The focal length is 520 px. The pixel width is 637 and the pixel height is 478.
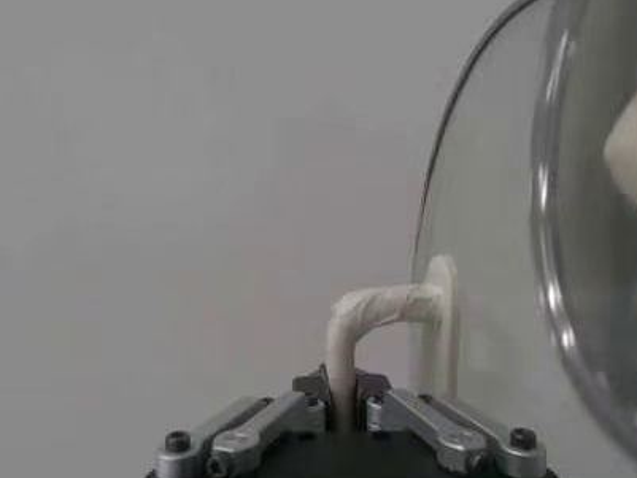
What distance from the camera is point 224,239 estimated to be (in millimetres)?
514

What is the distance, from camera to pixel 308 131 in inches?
20.18

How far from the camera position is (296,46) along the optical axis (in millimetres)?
507

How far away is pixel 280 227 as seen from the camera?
516 millimetres

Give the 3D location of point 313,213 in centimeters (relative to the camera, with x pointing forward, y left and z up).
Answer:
(51.7, 0.5, 2.5)

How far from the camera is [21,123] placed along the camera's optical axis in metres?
0.50

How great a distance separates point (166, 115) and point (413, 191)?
252 millimetres

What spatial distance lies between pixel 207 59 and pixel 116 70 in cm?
8.7

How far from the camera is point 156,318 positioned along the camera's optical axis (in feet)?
1.69

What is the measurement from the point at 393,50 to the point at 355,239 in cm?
18.6

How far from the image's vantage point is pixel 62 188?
0.50 metres

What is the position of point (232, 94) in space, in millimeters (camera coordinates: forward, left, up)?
(507, 83, 139)

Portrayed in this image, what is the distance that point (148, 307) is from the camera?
1.686ft

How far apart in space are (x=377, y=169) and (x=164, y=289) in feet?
0.79

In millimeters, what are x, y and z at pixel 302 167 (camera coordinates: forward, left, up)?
(514, 16, 69)

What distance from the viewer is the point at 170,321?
516 millimetres

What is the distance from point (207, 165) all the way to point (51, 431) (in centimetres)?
31.2

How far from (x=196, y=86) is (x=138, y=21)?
8.1 cm
